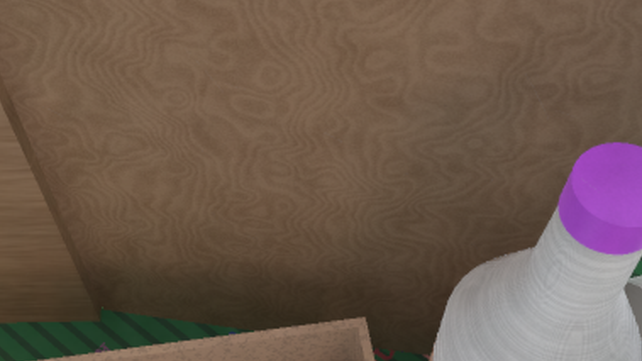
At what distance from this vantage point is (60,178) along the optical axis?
1.501 ft

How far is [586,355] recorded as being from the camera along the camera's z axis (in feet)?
1.16

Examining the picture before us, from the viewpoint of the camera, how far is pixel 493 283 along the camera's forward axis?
37.0 cm

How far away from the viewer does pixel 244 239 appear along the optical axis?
1.602 feet

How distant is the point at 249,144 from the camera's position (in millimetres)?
413

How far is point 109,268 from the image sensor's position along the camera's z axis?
21.28 inches

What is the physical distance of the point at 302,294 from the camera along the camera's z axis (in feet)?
1.76

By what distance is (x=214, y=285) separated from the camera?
54.1cm

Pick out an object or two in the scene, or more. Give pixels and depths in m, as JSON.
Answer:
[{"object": "bottle", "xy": [537, 346], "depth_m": 0.353}]
